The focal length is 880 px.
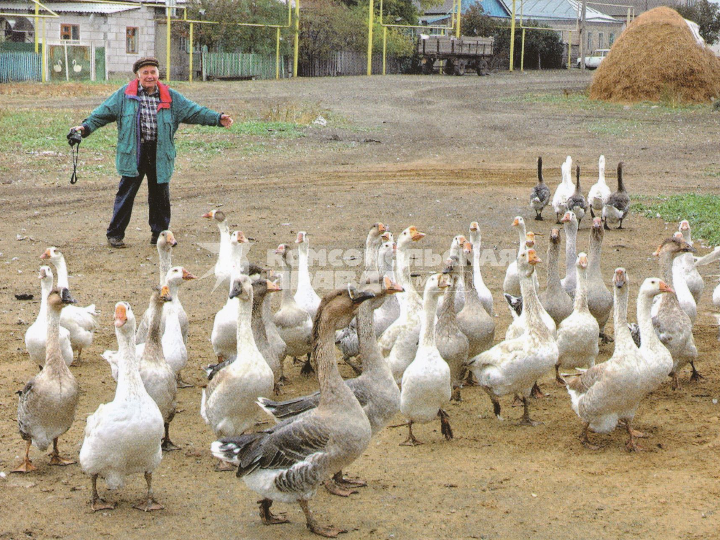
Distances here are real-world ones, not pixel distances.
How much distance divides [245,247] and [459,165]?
827 cm

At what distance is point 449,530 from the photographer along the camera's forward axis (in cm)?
515

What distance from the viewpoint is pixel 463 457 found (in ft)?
20.6

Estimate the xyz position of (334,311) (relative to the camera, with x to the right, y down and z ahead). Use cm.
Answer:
(-16, 25, 535)

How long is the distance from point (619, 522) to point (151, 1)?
4092cm

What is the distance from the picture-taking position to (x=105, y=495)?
18.3 feet

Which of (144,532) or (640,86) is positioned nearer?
(144,532)

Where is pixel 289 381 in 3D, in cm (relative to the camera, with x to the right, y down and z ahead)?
(-63, 100, 793)

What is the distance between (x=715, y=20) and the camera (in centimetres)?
5821

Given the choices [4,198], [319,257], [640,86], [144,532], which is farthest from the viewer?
[640,86]

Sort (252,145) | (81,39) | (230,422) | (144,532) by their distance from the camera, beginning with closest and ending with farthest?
1. (144,532)
2. (230,422)
3. (252,145)
4. (81,39)

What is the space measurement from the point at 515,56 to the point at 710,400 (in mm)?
53507

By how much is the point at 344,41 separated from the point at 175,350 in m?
42.3

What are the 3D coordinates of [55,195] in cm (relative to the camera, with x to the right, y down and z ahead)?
(-527, -129, 1521)

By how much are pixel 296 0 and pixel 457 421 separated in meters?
39.3

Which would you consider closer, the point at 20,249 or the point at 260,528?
the point at 260,528

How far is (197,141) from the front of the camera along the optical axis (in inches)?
807

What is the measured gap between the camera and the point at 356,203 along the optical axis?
15.0 meters

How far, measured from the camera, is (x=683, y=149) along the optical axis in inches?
853

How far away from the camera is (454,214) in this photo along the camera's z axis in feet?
47.0

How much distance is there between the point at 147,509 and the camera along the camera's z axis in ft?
17.4

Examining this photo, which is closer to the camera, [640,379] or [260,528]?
[260,528]

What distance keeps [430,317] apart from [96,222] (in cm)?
834
